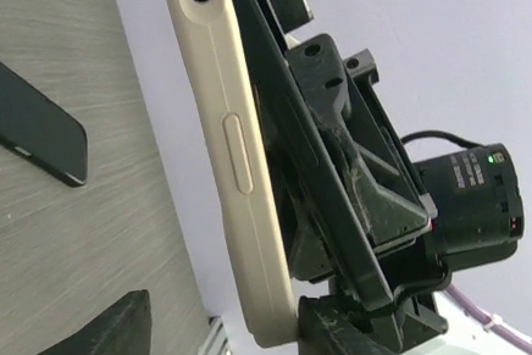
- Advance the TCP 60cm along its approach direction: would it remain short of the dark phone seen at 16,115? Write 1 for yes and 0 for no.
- 0
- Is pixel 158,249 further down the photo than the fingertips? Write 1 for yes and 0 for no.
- 0
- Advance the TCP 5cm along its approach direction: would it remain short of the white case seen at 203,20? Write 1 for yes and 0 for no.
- 0
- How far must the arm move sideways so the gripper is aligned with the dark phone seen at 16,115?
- 193mm left
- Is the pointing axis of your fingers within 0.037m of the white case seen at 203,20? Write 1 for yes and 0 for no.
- 0
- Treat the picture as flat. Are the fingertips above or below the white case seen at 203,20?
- below
